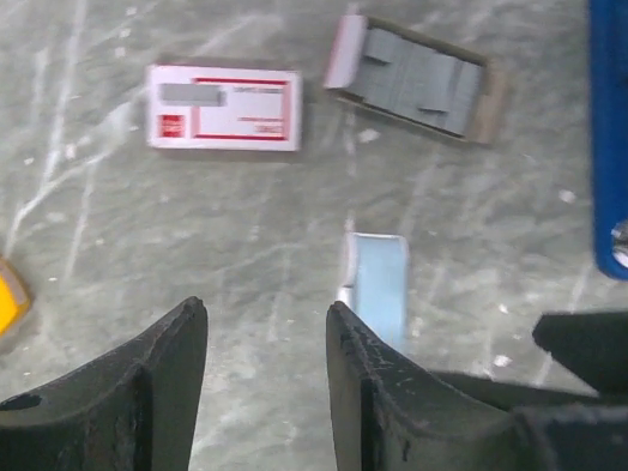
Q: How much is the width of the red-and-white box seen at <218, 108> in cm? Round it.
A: 4 cm
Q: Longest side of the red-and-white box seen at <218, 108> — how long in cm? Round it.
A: 7 cm
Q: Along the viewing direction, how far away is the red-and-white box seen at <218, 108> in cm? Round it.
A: 24 cm
